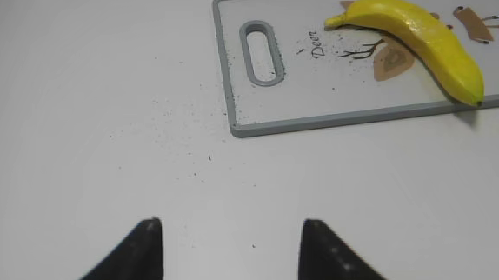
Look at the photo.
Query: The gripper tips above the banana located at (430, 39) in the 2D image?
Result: No.
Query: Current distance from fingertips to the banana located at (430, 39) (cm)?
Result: 40.4 cm.
